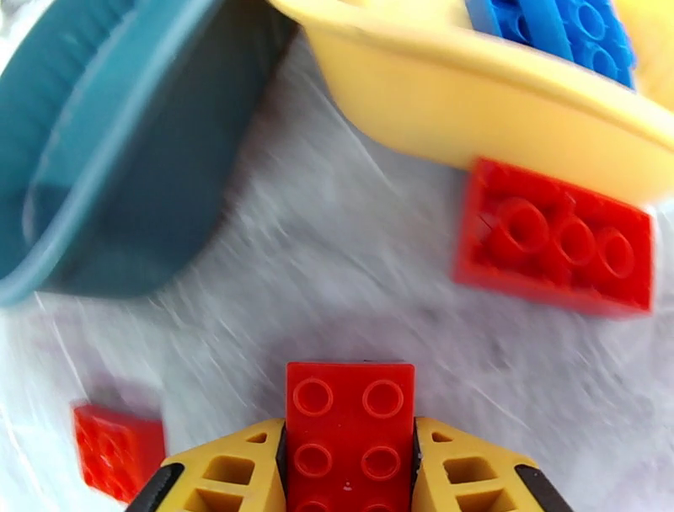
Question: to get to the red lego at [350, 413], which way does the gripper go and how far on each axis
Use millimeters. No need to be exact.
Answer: 1 mm left, 17 mm up, 5 mm back

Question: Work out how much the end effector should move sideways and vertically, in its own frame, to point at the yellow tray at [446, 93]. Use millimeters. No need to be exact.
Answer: 19 mm right, 85 mm up

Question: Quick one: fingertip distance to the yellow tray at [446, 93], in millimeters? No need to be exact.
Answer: 88 mm

